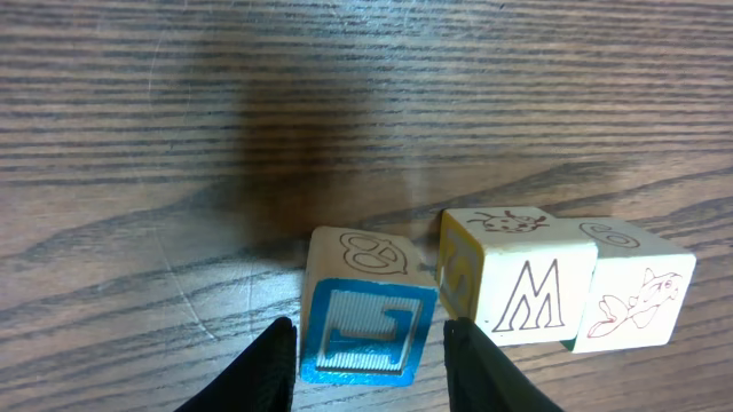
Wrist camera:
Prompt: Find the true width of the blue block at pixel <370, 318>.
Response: That'd be about 2.8 centimeters.

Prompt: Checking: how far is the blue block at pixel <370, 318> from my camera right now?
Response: It's roughly 8.7 centimeters from the lens.

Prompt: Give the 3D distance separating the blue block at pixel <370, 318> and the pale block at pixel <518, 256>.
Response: I get 3.8 centimeters.

